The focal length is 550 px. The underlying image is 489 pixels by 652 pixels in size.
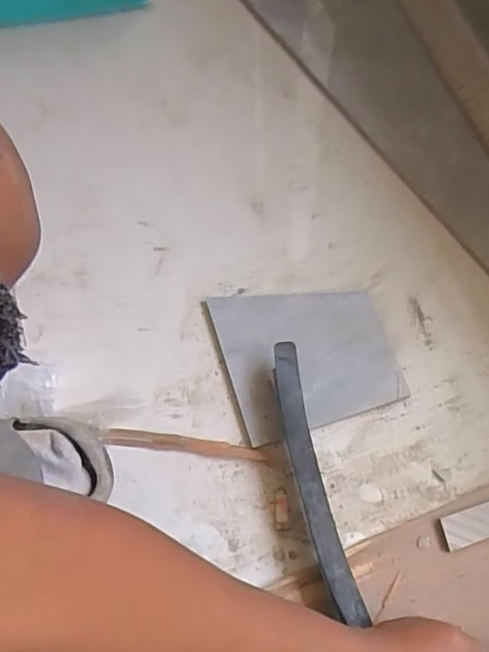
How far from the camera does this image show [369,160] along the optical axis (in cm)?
62.7

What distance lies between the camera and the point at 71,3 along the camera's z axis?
0.724 metres

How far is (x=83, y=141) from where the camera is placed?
69.8 cm

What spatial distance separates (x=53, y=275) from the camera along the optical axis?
59.7 centimetres

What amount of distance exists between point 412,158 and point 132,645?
0.553 meters

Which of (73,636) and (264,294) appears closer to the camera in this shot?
(73,636)

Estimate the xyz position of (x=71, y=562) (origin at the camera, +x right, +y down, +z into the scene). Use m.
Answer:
(-0.072, 0.099, 0.234)

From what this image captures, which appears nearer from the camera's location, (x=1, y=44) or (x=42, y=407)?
(x=42, y=407)

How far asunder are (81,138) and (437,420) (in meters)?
0.524

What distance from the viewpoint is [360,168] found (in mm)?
625

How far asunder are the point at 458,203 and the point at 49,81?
0.499 m

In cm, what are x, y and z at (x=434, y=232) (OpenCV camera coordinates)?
(20.1, -9.8, 57.6)

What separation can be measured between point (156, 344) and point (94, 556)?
32.6cm

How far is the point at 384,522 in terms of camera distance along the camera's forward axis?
475 millimetres

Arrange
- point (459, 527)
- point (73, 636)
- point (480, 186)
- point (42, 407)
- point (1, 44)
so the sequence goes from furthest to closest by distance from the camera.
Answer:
point (1, 44), point (480, 186), point (42, 407), point (459, 527), point (73, 636)

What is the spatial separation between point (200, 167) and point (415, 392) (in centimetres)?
34.9

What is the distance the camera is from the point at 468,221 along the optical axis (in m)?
0.574

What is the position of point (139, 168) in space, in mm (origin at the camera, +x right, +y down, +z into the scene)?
(-118, -179, 667)

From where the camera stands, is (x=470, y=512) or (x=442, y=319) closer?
(x=470, y=512)

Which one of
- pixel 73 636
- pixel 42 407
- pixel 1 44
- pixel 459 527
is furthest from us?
pixel 1 44

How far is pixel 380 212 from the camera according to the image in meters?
0.600

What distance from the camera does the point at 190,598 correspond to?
10.36 inches

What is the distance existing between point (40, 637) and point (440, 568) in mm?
346
